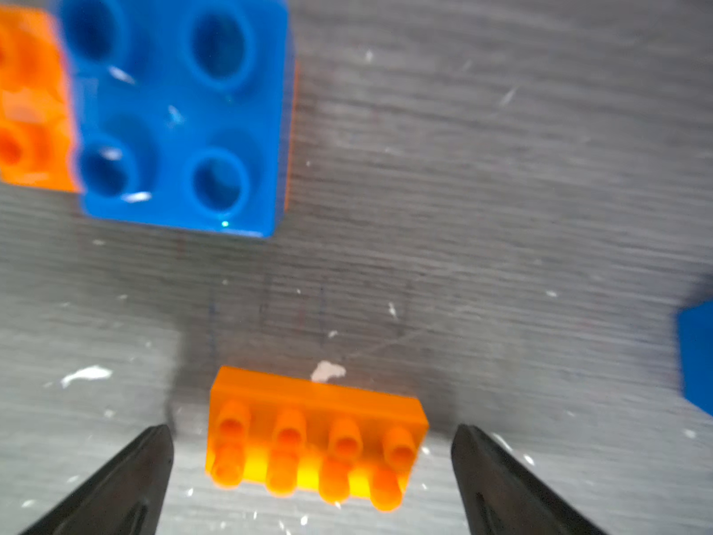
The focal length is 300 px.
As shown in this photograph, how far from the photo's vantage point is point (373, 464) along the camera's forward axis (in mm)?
88

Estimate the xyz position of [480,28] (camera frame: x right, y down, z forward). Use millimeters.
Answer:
(26, -47, 67)

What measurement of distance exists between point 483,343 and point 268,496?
88mm

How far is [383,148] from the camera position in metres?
0.07

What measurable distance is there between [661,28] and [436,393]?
3.74 inches

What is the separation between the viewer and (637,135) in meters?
0.08

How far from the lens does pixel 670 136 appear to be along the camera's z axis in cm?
7.8

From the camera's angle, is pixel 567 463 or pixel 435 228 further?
pixel 567 463

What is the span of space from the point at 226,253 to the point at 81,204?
0.04 metres

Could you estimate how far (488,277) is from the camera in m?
0.09

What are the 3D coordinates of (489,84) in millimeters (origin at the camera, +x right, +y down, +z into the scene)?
(29, -38, 70)

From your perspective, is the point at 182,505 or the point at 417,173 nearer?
the point at 417,173

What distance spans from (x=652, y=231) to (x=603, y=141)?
0.03 meters

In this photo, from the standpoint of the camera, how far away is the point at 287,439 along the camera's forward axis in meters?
0.08

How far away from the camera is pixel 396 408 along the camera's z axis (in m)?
0.09

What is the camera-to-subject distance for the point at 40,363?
80 millimetres
